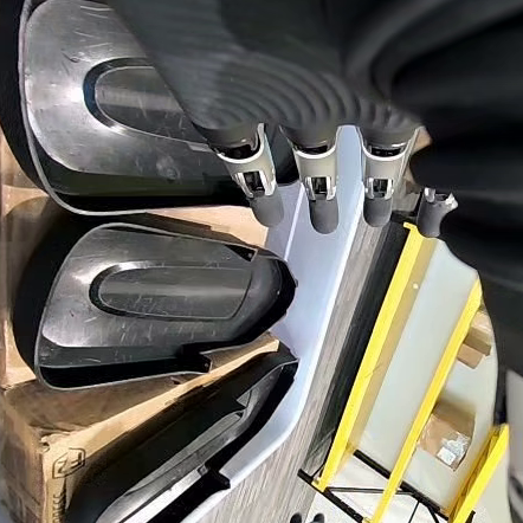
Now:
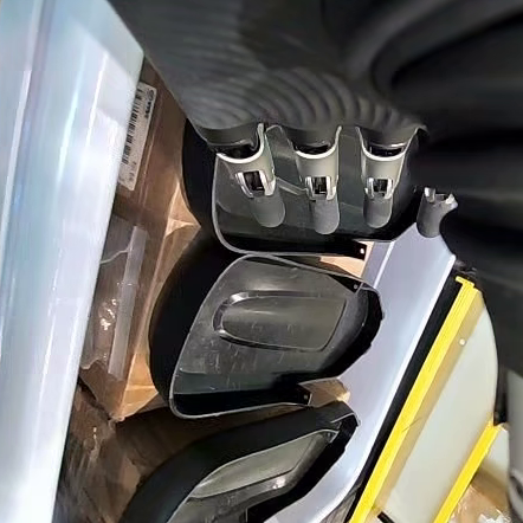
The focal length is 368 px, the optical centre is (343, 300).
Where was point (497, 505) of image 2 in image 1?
[456, 428]
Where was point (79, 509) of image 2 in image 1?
[1, 480]
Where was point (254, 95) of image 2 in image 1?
on the gripper
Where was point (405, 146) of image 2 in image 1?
on the gripper
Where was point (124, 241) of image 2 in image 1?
out of view
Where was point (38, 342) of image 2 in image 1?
out of view
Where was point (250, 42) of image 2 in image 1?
on the gripper
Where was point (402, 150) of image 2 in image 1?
on the gripper
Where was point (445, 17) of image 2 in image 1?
on the gripper
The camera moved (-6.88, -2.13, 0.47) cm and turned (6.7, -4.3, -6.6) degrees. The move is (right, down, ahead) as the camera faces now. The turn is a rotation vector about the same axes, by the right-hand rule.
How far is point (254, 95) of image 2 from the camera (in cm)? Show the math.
In image 1: it moves with the camera, so can't triangulate
Depth ≈ 8.5 cm
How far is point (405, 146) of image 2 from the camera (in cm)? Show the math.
In image 1: it moves with the camera, so can't triangulate
Depth ≈ 13.6 cm
